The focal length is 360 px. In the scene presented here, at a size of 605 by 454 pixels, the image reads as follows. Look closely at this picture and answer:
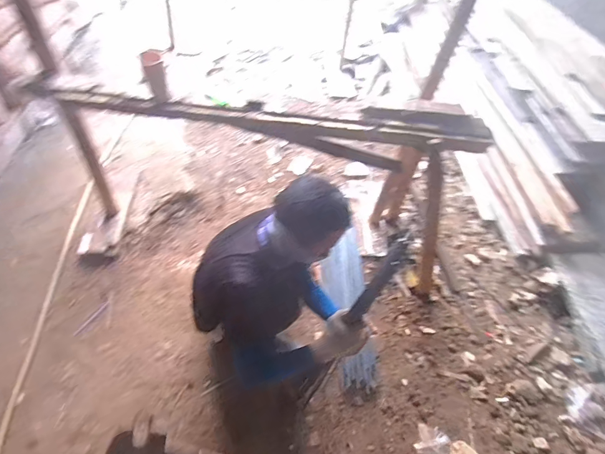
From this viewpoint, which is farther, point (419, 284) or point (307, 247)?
point (419, 284)

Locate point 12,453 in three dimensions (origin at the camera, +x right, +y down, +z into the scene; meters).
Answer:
(-0.999, 0.780, 1.232)

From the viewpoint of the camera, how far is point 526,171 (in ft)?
6.847

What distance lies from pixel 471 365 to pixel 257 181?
147.4 centimetres

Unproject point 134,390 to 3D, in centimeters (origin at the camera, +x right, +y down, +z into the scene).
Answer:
(-66.8, 64.8, 142.3)

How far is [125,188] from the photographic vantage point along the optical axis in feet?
6.194

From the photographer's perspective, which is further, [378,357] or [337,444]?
[378,357]

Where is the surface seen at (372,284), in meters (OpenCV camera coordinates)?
(0.353, 0.290, 1.800)

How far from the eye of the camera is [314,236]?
1.084m

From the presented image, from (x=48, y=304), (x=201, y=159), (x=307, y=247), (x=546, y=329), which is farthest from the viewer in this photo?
(x=201, y=159)

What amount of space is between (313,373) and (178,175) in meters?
1.334

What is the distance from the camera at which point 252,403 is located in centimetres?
132.8

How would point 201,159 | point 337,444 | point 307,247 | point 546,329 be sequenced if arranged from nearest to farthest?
point 307,247
point 337,444
point 546,329
point 201,159

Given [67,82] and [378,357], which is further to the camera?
[378,357]

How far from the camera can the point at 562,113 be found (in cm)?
209.5

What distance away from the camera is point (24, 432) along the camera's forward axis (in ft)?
4.132

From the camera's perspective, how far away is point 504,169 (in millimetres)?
2145

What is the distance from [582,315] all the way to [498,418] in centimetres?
68.5

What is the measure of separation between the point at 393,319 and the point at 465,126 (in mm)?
937

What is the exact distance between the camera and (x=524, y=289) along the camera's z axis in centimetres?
183.1

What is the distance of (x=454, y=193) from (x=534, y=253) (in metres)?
0.583

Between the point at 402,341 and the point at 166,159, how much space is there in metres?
1.638

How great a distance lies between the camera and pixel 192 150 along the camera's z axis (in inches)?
88.12
